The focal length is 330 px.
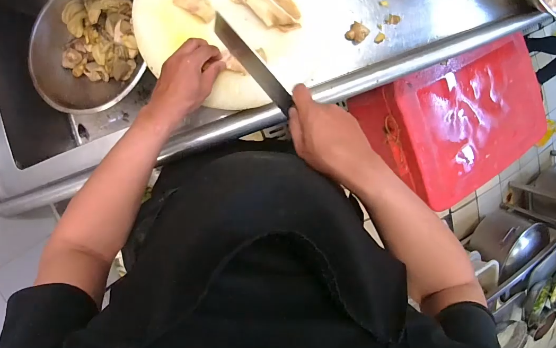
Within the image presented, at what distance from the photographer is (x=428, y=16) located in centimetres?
63.6

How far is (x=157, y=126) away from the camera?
43.6 cm

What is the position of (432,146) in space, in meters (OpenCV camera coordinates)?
(0.487, -0.070, 0.948)

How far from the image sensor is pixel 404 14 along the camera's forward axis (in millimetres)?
627

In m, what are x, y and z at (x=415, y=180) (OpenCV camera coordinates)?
(0.453, 0.033, 1.016)

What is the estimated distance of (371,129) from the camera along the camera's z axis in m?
1.12

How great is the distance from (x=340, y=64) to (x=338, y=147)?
295 millimetres

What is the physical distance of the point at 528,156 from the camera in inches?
62.52

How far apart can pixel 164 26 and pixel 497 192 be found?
1.94m

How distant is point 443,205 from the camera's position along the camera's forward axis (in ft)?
3.27

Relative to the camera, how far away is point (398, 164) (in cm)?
102.4

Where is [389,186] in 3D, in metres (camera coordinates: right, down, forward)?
(0.138, 0.018, 0.392)

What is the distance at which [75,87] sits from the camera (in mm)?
763

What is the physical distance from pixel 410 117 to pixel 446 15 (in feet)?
1.15

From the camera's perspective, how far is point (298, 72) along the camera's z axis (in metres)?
0.58

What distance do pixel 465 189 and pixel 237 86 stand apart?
0.88 m
